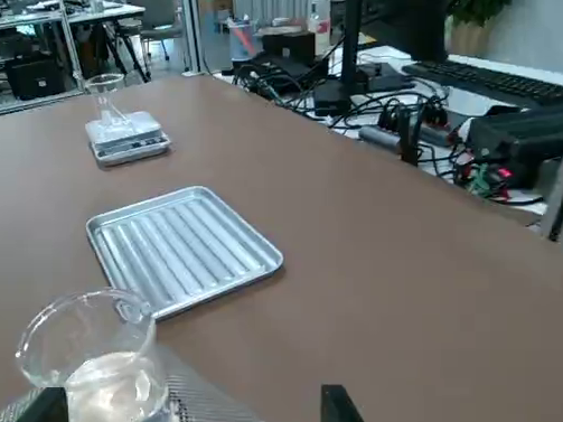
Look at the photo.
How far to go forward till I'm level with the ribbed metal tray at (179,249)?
42.0 centimetres

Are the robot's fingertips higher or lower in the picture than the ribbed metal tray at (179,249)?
Lower

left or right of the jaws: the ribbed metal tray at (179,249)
Left

